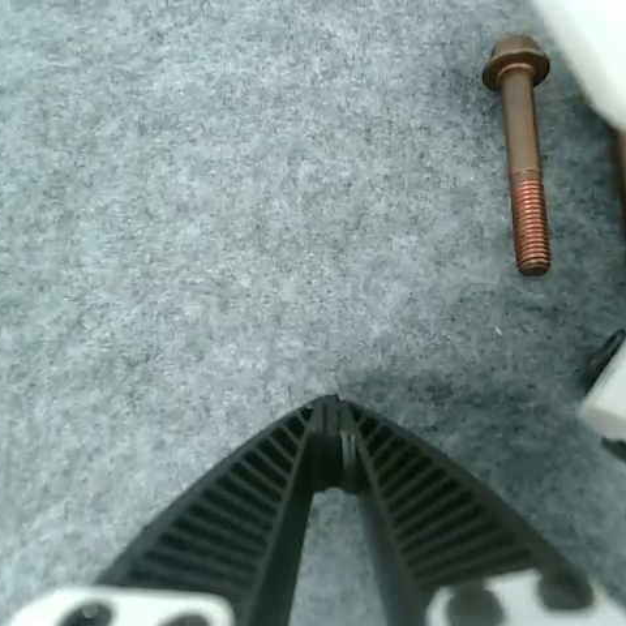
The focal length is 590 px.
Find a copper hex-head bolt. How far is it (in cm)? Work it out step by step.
Position in the image: (517, 68)
Endpoints: (516, 35), (516, 252)
Size in pixels = 252 − 35 = 217 px
Physical size ≈ 6.9 cm
Distance from the camera = focal length × physical size / size in pixels = 590 × 6.9 / 217 = 18.8 cm
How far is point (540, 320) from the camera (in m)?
0.169
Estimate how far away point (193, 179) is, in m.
0.188
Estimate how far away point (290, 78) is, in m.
0.200
